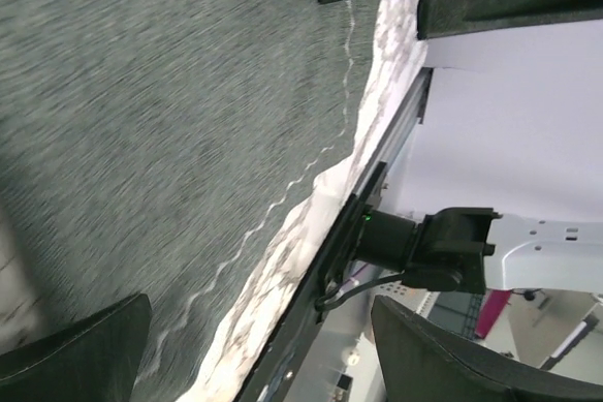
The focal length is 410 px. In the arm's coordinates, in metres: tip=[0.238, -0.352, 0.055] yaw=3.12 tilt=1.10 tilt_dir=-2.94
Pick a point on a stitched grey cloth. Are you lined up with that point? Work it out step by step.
Stitched grey cloth: at (140, 128)
Going straight down, the gripper lands at: (175, 272)
Error right in the image ≈ -0.004 m
Error up in the image ≈ 0.062 m
Image right, in the arm's axes = (cos(yaw), sin(yaw)) = (cos(3.12), sin(3.12)) = (-1.000, 0.022)
Image up, in the arm's axes = (-sin(yaw), cos(yaw)) = (-0.022, -1.000)
Move = error right * image right + error up * image up = -0.004 * (-1.000, 0.022) + 0.062 * (-0.022, -1.000) = (0.003, -0.062) m
New position = tip + move = (0.238, -0.352) + (0.003, -0.062) = (0.241, -0.414) m
Length of the move = sqrt(0.003^2 + (-0.062)^2) = 0.062 m
Lined up (within 0.02 m)? 0.062 >= 0.02, so no
